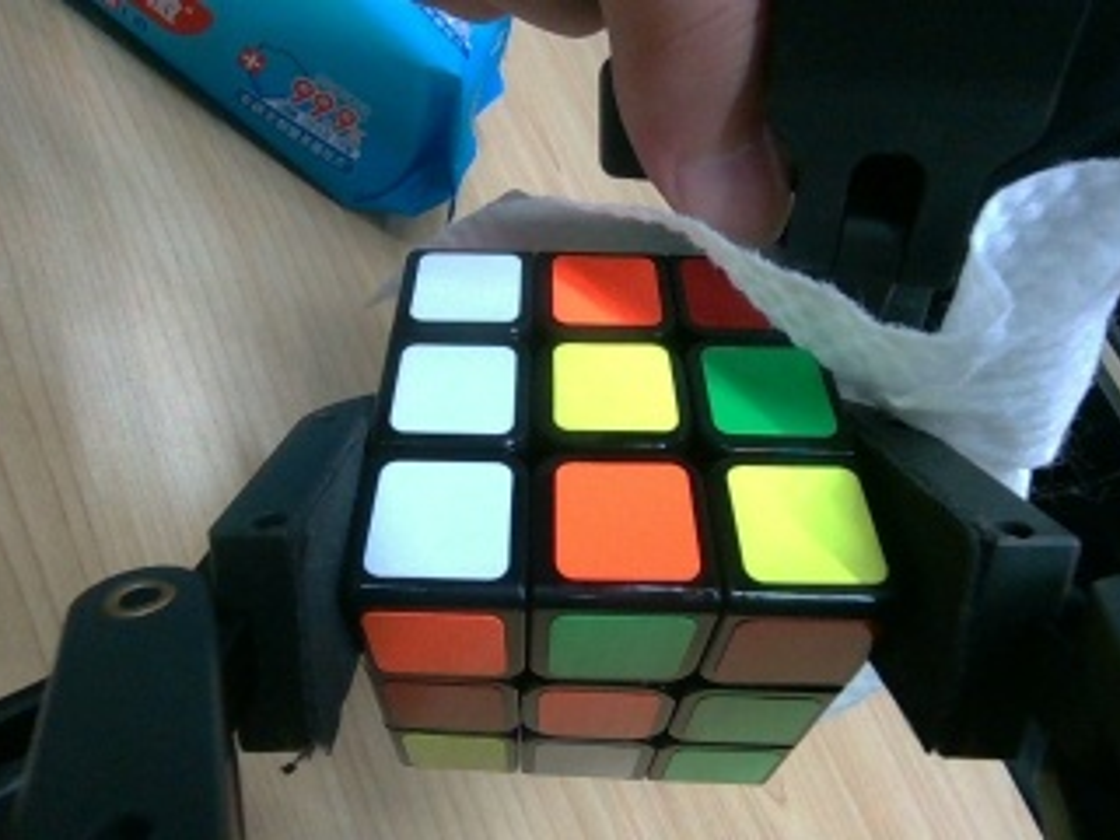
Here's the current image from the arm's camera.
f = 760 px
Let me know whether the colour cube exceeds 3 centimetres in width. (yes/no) Yes
